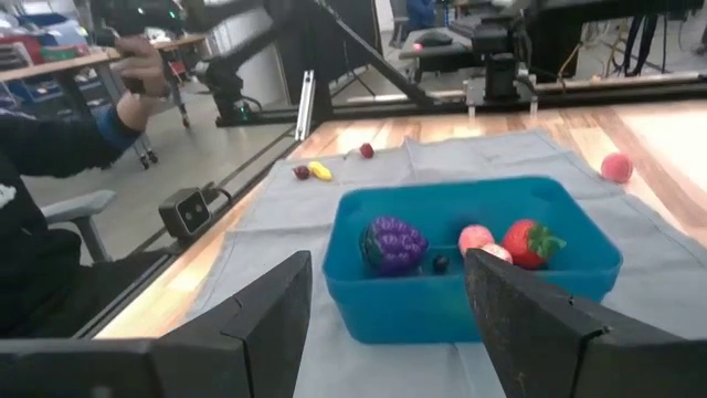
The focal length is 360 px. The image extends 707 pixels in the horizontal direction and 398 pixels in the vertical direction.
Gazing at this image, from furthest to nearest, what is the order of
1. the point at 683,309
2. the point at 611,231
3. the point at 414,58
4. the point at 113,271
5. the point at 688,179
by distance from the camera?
the point at 414,58, the point at 113,271, the point at 688,179, the point at 611,231, the point at 683,309

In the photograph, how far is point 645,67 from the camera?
1242 millimetres

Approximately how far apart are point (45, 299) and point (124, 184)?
274.3cm

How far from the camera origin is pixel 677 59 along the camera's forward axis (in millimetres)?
3576

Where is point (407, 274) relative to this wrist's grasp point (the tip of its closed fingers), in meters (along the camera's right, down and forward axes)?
(0.034, 0.045, 0.198)

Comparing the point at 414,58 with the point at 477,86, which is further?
the point at 414,58

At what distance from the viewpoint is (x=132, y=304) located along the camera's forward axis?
34.2 cm

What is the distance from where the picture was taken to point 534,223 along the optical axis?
29.4 centimetres

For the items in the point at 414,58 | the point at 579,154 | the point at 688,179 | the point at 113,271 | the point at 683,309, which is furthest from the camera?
the point at 414,58

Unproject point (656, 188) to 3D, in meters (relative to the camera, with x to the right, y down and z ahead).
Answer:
(0.326, -0.013, 0.383)

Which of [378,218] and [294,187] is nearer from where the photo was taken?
[378,218]

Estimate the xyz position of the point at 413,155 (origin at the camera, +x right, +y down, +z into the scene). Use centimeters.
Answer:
(9.1, -7.0, 54.9)

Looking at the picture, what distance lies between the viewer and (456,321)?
234mm

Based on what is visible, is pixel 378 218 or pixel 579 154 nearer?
pixel 378 218

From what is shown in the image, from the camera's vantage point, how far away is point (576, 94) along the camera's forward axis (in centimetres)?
65.4

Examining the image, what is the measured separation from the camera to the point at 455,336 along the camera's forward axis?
0.244 metres

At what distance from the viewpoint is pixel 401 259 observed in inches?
11.77

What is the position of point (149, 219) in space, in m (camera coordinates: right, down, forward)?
(-1.325, 0.120, 2.307)

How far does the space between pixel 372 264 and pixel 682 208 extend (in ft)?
1.029

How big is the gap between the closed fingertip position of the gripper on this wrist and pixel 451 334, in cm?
16.1

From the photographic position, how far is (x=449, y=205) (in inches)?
12.73

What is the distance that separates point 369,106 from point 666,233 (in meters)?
0.570

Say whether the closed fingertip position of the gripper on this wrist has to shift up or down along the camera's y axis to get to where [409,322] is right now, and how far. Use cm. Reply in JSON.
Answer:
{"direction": "down", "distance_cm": 6.2}

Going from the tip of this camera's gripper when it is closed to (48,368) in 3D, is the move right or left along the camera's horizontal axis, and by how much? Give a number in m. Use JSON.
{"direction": "left", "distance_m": 0.041}

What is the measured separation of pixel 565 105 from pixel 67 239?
95.3cm

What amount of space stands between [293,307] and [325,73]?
725 mm

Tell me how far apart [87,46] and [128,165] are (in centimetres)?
103.8
